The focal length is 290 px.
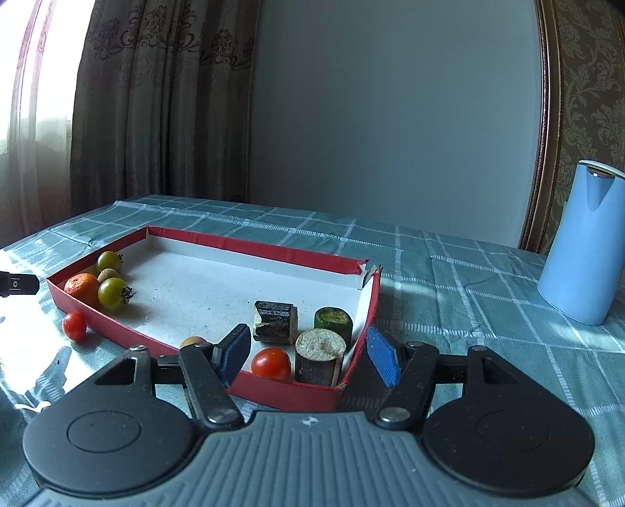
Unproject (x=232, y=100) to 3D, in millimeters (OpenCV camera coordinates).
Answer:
(-353, -736, 1173)

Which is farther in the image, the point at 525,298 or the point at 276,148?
the point at 276,148

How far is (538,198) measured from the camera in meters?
0.695

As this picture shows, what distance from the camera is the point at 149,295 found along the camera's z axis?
27.9 centimetres

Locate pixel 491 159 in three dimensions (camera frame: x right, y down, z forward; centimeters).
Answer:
(64.0, -35.5, 83.9)

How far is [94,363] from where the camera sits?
0.590 ft

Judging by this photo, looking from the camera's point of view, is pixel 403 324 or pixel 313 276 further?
pixel 313 276

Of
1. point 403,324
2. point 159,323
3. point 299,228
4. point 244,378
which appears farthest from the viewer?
point 299,228

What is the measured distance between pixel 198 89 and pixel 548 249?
4.798 ft

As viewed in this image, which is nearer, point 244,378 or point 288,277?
point 244,378

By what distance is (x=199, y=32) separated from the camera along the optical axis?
806 mm

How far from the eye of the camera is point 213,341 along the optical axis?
23.1 cm

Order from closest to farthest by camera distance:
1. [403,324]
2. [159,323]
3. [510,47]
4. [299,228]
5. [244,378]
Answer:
[244,378], [159,323], [403,324], [299,228], [510,47]

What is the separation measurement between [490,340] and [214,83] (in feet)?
4.278

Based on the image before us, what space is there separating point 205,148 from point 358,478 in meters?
1.305

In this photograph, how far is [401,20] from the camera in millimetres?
822

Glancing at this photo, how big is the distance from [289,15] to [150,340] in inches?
57.49

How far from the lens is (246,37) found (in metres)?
1.078

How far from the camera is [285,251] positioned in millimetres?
343

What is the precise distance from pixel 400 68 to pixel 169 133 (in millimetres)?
914

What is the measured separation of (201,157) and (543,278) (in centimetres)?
124.5

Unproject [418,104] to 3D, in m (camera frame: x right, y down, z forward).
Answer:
(0.407, -0.577, 0.921)

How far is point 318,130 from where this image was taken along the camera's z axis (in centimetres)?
114.9
